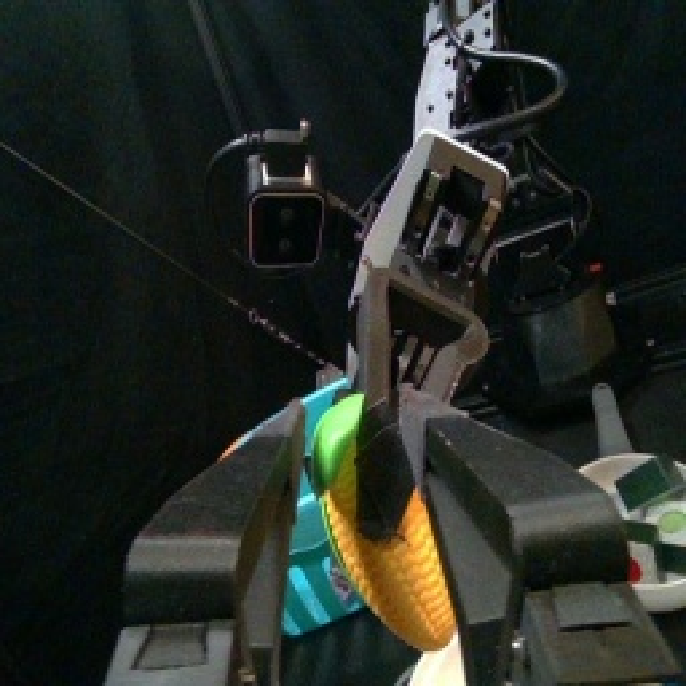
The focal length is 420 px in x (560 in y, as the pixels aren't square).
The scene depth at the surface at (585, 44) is 55.6 cm.
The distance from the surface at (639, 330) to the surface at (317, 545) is 43.8 cm.
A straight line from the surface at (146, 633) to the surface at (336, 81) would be 69.1 cm long.
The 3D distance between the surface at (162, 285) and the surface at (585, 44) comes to 60.6 cm.
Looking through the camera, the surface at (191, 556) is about 7.1 cm away.
